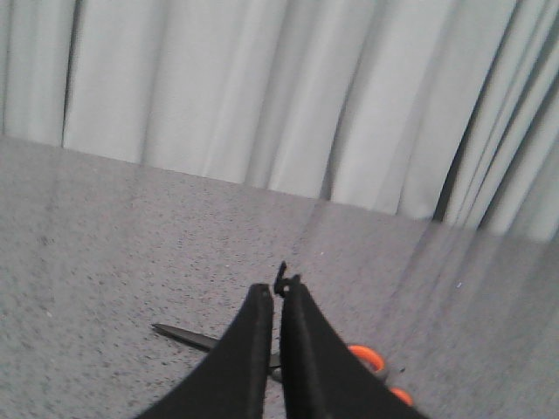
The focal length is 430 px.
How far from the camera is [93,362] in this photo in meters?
0.284

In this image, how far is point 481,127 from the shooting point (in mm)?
768

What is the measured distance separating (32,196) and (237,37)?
12.75 inches

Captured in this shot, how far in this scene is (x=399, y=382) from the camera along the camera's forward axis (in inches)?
14.40

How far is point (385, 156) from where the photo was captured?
0.710 m

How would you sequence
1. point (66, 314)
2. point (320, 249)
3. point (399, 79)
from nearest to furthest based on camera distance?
point (66, 314)
point (320, 249)
point (399, 79)

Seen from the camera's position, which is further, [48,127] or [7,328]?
[48,127]

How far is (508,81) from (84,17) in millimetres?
659

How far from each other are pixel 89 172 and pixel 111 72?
133mm

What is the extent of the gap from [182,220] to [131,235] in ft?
0.256

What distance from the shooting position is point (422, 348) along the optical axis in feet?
1.391

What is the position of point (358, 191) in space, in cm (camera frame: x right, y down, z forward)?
(13.4, -0.1, 73.3)

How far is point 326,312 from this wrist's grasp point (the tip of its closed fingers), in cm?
33.0

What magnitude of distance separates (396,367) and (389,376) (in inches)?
0.74

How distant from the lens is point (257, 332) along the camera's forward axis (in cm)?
8.6

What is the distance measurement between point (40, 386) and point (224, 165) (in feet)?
1.406

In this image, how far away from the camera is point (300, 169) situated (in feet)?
2.261

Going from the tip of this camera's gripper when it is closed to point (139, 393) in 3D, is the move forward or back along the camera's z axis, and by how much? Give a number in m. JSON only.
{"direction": "forward", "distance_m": 0.156}

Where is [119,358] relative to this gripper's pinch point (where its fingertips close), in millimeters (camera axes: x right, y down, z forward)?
(-109, 80, 178)

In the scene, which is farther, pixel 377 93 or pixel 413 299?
pixel 377 93

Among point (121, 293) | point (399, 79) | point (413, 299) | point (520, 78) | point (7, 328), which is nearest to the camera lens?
point (7, 328)

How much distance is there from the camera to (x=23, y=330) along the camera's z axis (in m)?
0.291

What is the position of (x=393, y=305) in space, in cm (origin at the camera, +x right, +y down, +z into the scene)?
(12.8, 12.9, 48.9)

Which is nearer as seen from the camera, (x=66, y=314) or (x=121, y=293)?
(x=66, y=314)

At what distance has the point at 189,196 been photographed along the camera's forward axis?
0.593 metres

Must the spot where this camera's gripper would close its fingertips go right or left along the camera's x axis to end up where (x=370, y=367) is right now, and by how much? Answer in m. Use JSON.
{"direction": "right", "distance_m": 0.078}

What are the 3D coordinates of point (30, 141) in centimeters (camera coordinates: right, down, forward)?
(-33.7, -6.8, 58.6)
